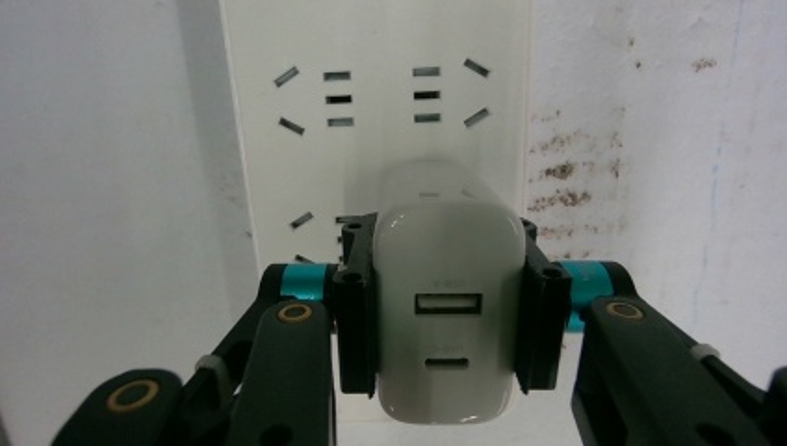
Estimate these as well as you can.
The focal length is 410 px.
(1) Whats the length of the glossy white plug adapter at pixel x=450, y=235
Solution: around 6.9 cm
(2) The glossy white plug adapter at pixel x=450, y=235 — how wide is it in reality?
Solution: around 2.9 cm
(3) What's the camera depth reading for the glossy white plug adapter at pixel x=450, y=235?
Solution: around 8.0 cm
